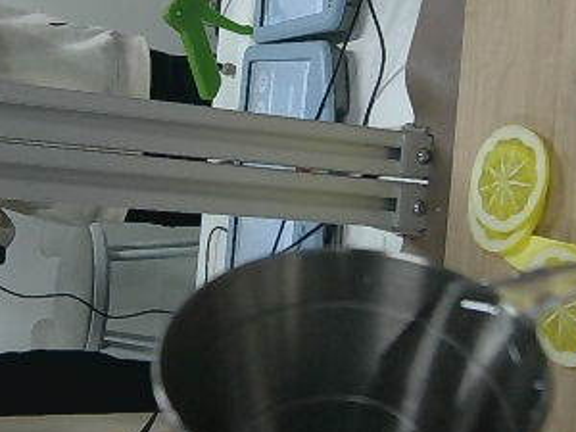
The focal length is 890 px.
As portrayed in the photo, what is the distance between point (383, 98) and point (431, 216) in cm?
29.4

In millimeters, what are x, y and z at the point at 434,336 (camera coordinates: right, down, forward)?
(32, 26, 201)

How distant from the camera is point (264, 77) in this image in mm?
1024

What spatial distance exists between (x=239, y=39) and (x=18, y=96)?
0.746 m

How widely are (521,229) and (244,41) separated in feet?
2.490

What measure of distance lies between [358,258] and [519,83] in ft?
1.008

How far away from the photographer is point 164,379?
183 mm

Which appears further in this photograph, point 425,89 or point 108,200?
point 425,89

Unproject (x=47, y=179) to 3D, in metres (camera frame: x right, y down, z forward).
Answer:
(-0.129, -0.020, 0.475)

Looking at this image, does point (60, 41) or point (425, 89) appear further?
point (60, 41)

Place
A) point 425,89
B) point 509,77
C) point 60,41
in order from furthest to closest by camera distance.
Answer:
point 60,41 → point 425,89 → point 509,77

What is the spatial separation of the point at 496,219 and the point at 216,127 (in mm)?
164

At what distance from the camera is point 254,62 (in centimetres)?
104.8

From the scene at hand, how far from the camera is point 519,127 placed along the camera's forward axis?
471 mm

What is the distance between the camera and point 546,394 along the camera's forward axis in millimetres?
169

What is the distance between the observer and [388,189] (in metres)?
0.563

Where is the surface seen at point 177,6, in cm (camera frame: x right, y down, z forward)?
(-13.8, -26.1, 109.3)

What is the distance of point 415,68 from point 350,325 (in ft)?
1.360

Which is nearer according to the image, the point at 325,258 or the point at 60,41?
the point at 325,258

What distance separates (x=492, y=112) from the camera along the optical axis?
0.501 m

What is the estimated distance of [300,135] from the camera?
53.5cm

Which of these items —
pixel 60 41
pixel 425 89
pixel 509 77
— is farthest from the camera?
pixel 60 41

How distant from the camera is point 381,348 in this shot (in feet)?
0.680
